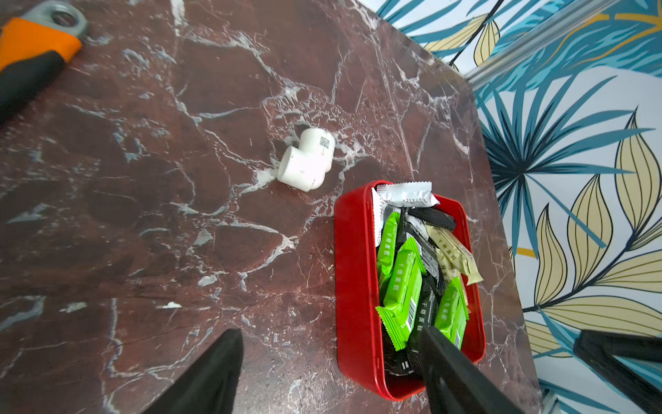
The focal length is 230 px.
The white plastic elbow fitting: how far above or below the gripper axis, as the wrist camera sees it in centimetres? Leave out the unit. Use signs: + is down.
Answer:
-2.0
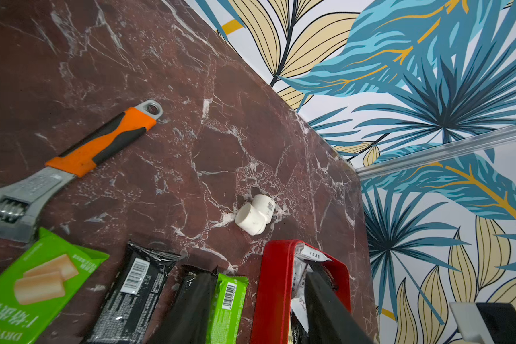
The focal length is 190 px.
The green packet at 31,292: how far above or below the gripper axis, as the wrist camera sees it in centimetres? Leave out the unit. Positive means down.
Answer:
4.7
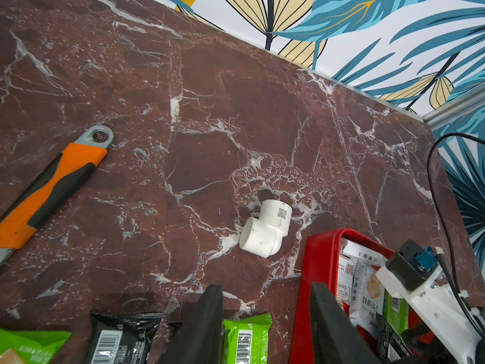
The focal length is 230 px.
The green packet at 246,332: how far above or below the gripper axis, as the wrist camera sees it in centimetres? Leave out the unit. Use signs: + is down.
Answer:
14.9
